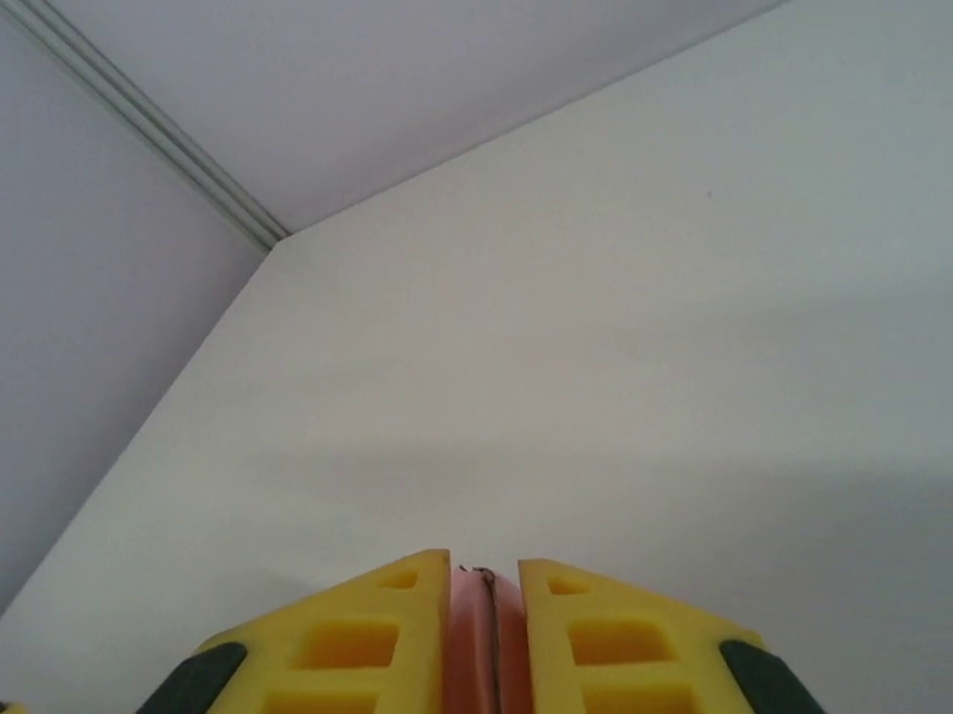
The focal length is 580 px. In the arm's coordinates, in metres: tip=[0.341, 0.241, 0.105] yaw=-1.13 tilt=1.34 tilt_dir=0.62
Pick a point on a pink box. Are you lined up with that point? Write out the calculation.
Pink box: pixel (484, 655)
Where the gripper would land if lowered vertically: (484, 577)
Offset right in the picture ≈ 0.004 m
Offset up in the picture ≈ -0.014 m
Picture right, in the arm's axes = (cos(yaw), sin(yaw)) = (cos(-1.13), sin(-1.13)) = (0.427, -0.904)
Picture up, in the arm's axes = (-sin(yaw), cos(yaw)) = (0.904, 0.427)
Move = offset right * picture right + offset up * picture up = 0.004 * (0.427, -0.904) + (-0.014) * (0.904, 0.427) = (-0.011, -0.010) m
Target = tip + move = (0.341, 0.241) + (-0.011, -0.010) = (0.330, 0.231) m
Length of the move = sqrt((-0.011)^2 + (-0.010)^2) = 0.015 m
Lined up (within 0.02 m)? 0.015 < 0.02, so yes
